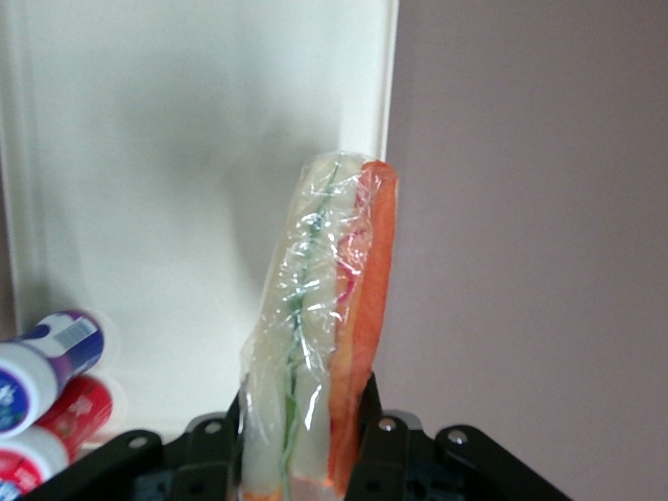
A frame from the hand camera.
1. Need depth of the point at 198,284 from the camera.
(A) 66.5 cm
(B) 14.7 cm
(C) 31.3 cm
(C)
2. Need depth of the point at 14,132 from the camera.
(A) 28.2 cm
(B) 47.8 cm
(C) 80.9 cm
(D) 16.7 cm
(A)
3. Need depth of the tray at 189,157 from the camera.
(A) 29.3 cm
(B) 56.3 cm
(A)
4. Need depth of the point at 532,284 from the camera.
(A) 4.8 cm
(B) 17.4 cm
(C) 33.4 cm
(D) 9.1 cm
(C)
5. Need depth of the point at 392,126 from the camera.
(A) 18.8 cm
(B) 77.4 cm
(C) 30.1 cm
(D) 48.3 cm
(C)
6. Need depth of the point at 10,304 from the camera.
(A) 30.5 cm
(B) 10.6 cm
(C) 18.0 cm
(A)
